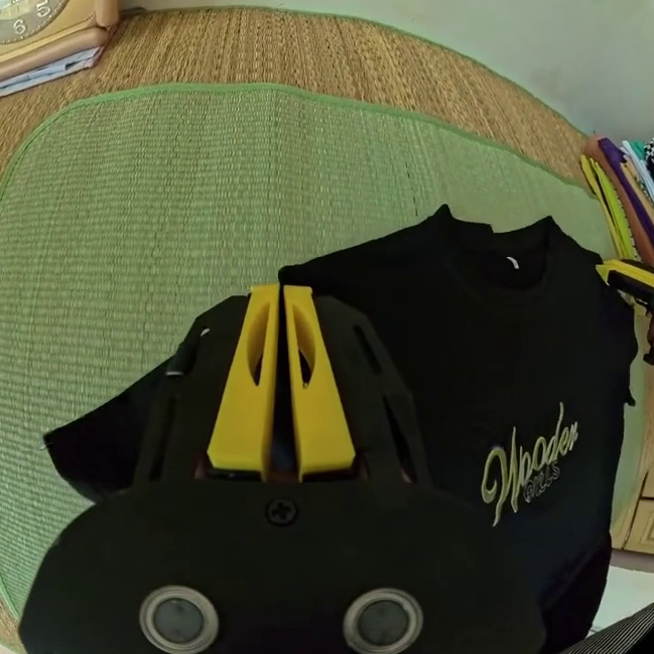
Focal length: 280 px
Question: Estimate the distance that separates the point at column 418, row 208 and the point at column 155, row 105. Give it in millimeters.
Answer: 302 millimeters or so.

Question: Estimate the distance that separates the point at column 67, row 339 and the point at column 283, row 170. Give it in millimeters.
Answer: 244 millimeters or so.

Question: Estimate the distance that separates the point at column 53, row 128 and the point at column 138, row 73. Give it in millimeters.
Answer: 123 millimeters or so.

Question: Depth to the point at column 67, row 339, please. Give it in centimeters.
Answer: Roughly 16.9 centimeters.

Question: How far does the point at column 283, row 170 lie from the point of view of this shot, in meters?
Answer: The camera is 0.236 meters from the point at column 283, row 170.

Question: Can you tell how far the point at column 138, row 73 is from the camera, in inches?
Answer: Maybe 7.9 inches.

